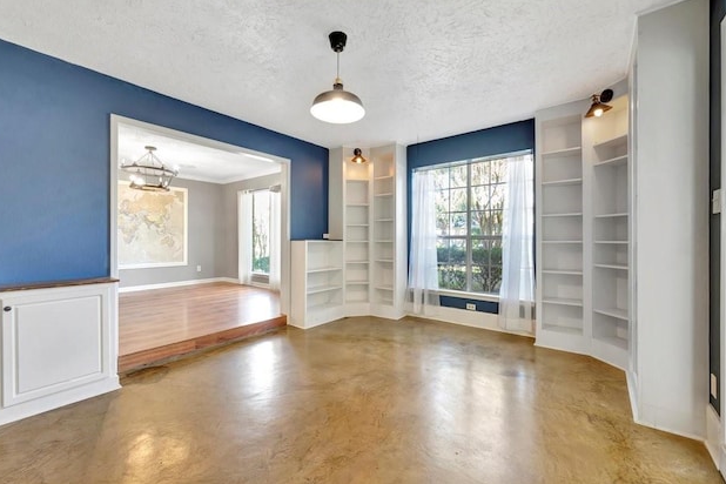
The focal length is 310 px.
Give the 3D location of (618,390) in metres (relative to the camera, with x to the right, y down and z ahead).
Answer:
(2.16, 1.25, 2.65)

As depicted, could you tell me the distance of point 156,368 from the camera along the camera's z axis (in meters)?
3.10

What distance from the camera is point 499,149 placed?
4.23 metres

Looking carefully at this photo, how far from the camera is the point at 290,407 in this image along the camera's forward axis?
2381 mm

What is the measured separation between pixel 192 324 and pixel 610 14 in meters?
5.19

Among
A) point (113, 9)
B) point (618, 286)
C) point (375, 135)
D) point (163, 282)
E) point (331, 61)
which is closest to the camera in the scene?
point (113, 9)

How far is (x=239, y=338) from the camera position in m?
3.98

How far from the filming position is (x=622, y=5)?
6.71ft

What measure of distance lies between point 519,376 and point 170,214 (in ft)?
25.4

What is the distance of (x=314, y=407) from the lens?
7.81 feet

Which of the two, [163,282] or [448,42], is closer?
[448,42]

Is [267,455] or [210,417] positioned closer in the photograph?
[267,455]

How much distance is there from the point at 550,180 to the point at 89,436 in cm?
488

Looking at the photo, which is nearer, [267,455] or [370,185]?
[267,455]

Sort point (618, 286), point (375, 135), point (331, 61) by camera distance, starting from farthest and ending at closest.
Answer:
point (375, 135) > point (618, 286) > point (331, 61)

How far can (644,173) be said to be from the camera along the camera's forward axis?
2122mm

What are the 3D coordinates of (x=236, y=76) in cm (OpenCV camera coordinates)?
(-118, -154, 287)

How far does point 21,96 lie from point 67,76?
38 centimetres

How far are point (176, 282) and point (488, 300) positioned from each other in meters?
7.01

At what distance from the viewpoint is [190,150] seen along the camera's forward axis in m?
5.48

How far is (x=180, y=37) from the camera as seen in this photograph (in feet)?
7.56

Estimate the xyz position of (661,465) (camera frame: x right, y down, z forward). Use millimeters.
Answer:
(1689, 1264, 1783)

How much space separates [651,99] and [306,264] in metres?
3.86
